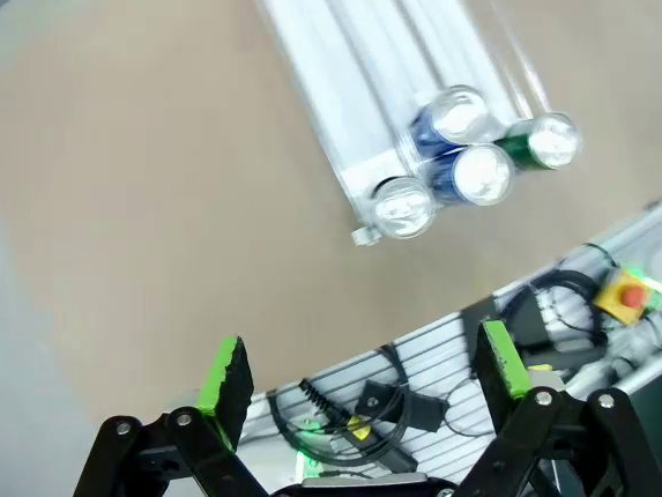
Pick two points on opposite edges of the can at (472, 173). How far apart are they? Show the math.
Actual size: about 4.7 cm
Endpoints: (472, 147), (472, 204)
Size in the image = 204 - 147 = 57 px
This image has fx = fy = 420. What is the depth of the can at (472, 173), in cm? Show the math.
Depth = focal length * actual size / size in the image = 420 * 4.7 / 57 = 34.6 cm
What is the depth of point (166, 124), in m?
0.478
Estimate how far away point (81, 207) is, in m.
0.491
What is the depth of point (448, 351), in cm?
64.2
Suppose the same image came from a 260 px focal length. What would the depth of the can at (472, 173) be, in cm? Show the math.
Depth = focal length * actual size / size in the image = 260 * 4.7 / 57 = 21.4 cm
